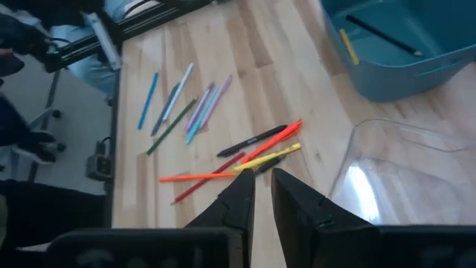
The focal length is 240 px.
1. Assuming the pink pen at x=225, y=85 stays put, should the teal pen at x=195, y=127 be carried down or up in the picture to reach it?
Up
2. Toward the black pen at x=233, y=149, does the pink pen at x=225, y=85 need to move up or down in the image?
Down
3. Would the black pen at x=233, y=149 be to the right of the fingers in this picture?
No
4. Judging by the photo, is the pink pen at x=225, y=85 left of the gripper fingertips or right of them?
Left
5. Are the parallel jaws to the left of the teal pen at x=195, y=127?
No
